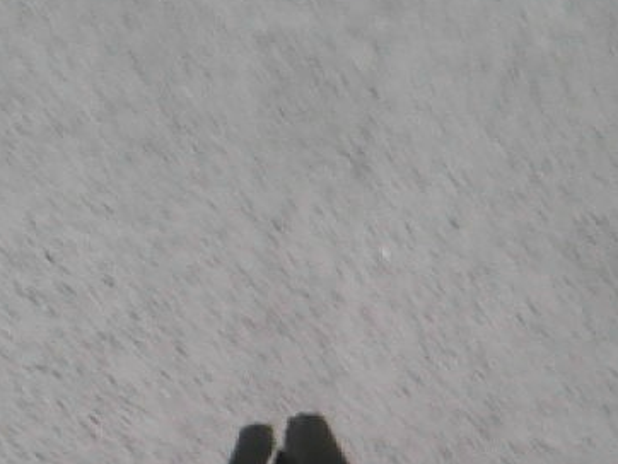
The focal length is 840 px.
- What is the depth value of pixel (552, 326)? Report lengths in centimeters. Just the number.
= 33.9
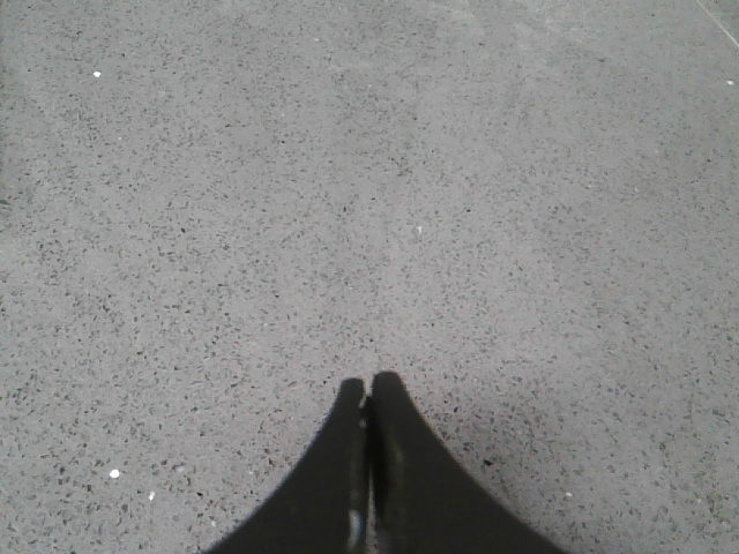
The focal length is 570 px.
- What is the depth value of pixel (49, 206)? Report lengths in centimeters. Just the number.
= 32.3
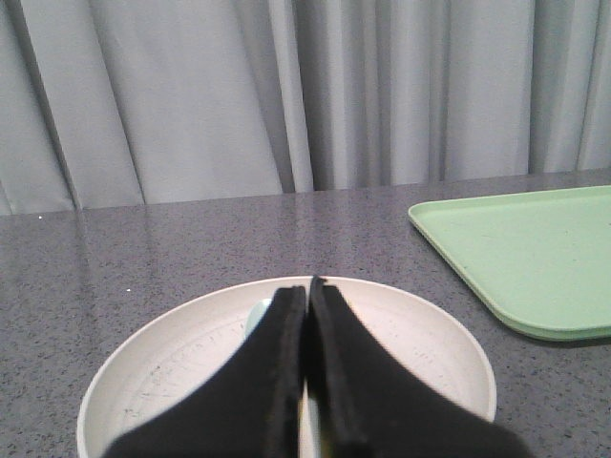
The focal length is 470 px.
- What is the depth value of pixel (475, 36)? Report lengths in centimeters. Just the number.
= 60.9
